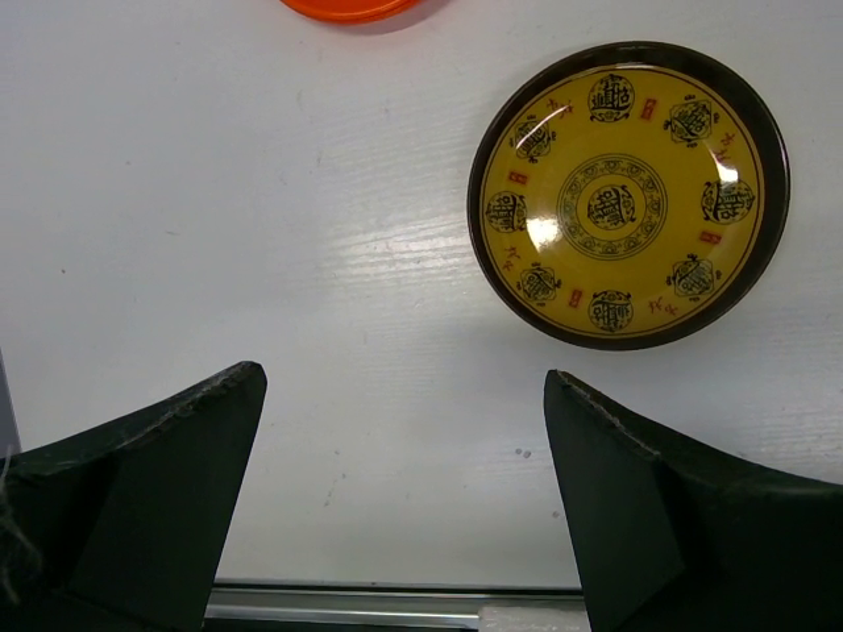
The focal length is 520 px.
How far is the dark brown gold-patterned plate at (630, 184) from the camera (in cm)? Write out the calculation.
True size ≈ 15.0 cm
Opposite edges: (469, 196), (788, 196)
Size in pixels = 788 − 469 = 319 px
Distance from the camera = focal length × true size / size in pixels = 520 × 15.0 / 319 = 24.5 cm
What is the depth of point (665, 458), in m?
0.08
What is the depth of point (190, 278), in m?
0.34
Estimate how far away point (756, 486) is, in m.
0.06
